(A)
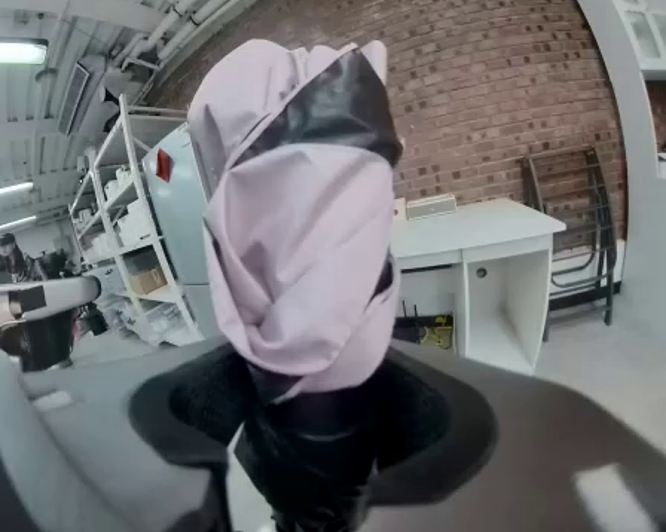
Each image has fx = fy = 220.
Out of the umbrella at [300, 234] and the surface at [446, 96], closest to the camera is the umbrella at [300, 234].
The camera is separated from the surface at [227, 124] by 0.07 metres.
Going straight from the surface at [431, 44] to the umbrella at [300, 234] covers 1.46 metres.
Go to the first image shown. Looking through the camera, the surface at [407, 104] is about 0.99 metres away.
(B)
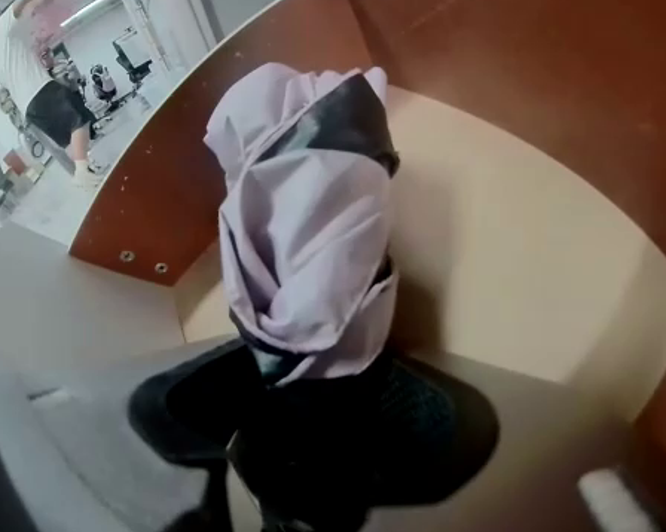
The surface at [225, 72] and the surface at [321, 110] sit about 0.09 metres from each other.
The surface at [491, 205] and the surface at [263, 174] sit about 0.11 metres from each other.
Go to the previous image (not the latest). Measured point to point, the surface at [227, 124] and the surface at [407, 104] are 1.30 metres apart.
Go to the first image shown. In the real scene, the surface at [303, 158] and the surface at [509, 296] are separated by 1.48 metres, point to point.
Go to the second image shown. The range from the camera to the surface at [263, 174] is 0.06 metres.
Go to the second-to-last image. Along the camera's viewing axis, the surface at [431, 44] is 0.80 metres out.
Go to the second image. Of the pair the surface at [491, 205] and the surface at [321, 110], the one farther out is the surface at [491, 205].
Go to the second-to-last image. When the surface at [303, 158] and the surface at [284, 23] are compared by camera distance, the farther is the surface at [284, 23].
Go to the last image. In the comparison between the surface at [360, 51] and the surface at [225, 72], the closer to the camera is the surface at [225, 72].
